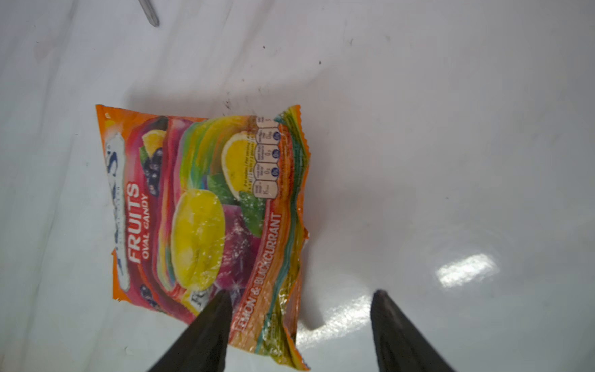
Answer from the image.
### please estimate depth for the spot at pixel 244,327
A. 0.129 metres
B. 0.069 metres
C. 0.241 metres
A

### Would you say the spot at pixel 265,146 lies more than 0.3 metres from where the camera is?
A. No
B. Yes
A

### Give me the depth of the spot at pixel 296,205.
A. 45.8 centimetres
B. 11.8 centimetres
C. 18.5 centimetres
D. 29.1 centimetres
B

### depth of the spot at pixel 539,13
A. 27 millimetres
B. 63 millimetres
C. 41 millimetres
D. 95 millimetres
D

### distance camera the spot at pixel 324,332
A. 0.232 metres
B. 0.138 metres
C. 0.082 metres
B

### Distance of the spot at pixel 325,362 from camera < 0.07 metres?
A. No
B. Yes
A

